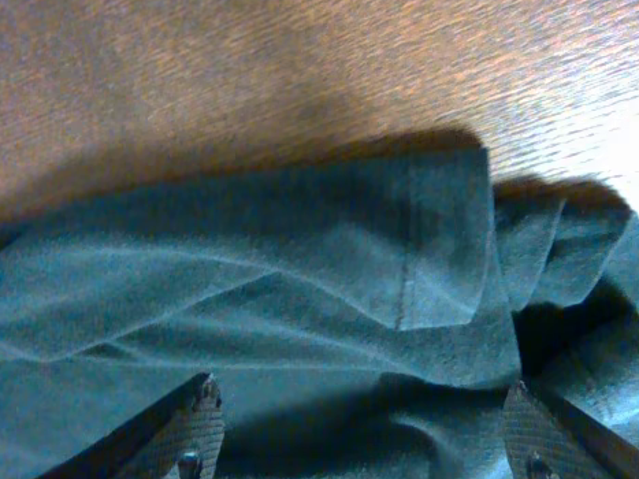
1. Depth estimate for the cloth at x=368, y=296, please.
A: 258 mm
B: 508 mm
C: 131 mm
C: 131 mm
